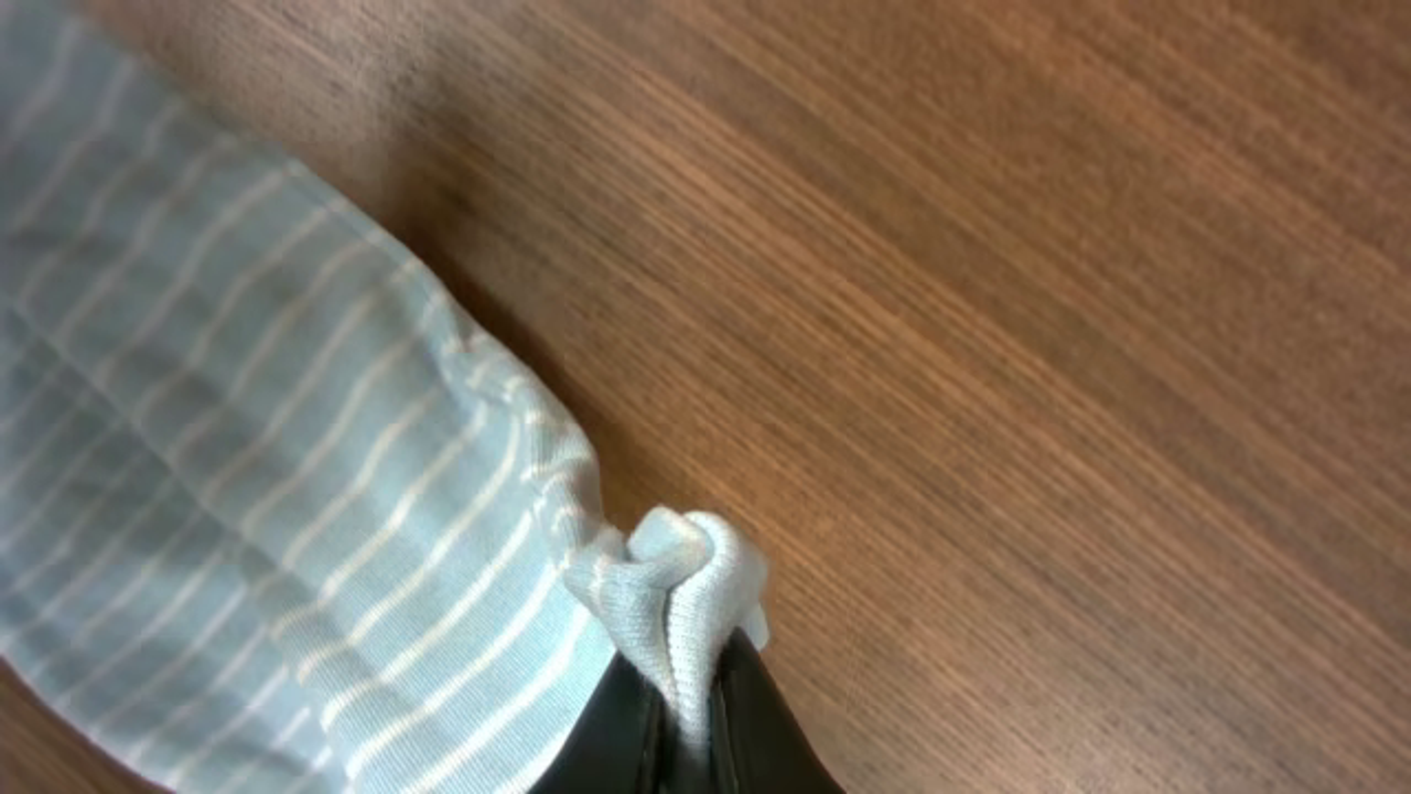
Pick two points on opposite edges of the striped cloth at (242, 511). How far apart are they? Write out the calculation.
Physical size ≈ 12.3 cm
Endpoints: (73, 721), (432, 277)
Apparent size = sqrt((432 - 73)^2 + (721 - 277)^2) = 571 px
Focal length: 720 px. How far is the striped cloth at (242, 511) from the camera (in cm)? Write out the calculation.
Distance = focal length * physical size / apparent size = 720 * 12.3 / 571 = 15.5 cm
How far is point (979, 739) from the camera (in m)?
0.159
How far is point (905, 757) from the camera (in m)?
0.159
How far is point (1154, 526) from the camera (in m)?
0.160
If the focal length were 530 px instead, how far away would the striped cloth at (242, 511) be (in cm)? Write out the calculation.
Distance = focal length * physical size / apparent size = 530 * 12.3 / 571 = 11.4 cm
